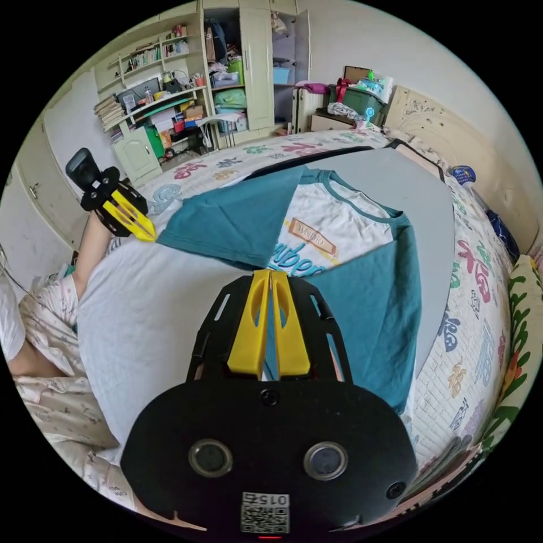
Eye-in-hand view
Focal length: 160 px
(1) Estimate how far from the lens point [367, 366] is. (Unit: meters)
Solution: Roughly 0.172 meters.
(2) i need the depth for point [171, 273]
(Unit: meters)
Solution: Somewhere near 0.259 meters.
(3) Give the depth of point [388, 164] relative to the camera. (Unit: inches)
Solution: About 20.9 inches from the camera.
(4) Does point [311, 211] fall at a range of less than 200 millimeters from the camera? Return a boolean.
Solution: False
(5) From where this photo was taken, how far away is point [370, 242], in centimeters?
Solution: The camera is 27.9 centimeters from point [370, 242].
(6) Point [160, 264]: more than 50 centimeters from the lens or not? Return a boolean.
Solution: False
